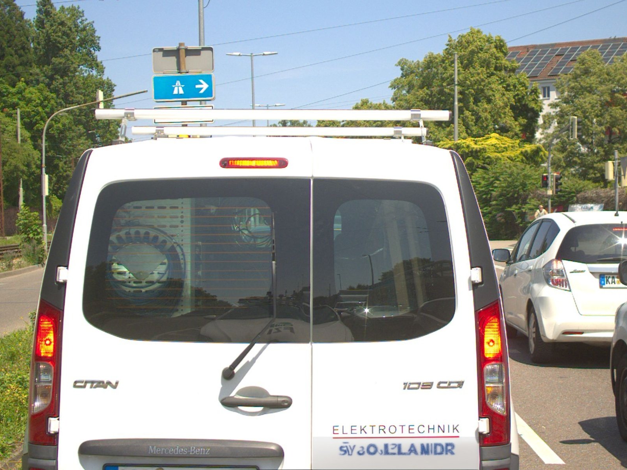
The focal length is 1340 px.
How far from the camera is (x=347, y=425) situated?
173 inches

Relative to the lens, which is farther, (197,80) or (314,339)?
(197,80)

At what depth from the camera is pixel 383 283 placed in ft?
17.6

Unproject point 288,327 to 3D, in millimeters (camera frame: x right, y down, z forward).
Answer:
(-82, 303, 4444)

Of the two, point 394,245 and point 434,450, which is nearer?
point 434,450

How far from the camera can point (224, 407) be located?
4397 millimetres

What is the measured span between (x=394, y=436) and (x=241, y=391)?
528 millimetres

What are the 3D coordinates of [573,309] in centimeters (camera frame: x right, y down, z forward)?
(248, 71, 1277)

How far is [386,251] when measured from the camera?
5047 mm

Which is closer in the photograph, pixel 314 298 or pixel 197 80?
pixel 314 298

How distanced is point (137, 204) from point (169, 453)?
0.83 meters

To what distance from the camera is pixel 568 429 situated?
9435 millimetres

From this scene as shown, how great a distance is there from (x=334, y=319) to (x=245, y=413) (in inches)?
17.5

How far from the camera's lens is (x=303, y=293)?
14.4 feet

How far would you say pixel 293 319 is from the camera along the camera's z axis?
14.4ft

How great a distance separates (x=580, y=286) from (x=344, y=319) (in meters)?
8.74

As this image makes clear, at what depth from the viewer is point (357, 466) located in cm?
439

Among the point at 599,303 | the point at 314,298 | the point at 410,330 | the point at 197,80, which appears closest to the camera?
the point at 314,298

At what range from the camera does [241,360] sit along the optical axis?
14.6 feet

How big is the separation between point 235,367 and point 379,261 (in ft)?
3.48

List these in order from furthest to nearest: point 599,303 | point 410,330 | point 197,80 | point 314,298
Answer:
point 197,80 > point 599,303 > point 410,330 > point 314,298

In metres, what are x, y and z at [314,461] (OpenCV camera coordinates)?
(0.00, 0.74, 4.45)

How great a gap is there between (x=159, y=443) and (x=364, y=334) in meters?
0.77
